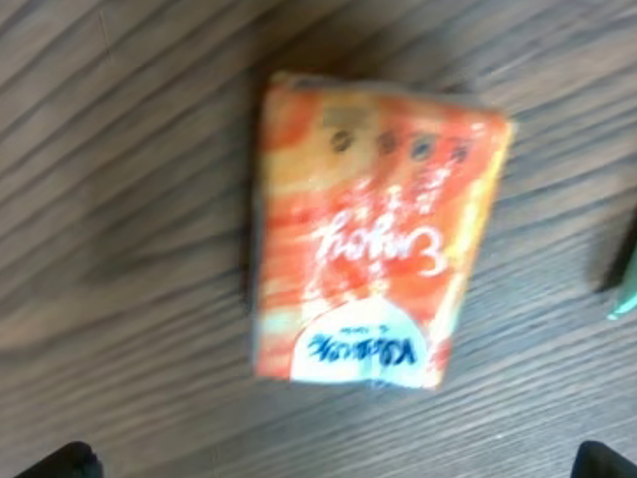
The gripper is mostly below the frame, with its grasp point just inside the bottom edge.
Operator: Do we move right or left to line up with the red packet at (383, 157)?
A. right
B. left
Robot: A. right
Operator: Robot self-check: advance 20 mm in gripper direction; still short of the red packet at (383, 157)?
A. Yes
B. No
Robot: A. Yes
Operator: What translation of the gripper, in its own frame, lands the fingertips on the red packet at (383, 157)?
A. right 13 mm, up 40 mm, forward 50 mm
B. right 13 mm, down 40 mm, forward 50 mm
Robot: A. right 13 mm, up 40 mm, forward 50 mm
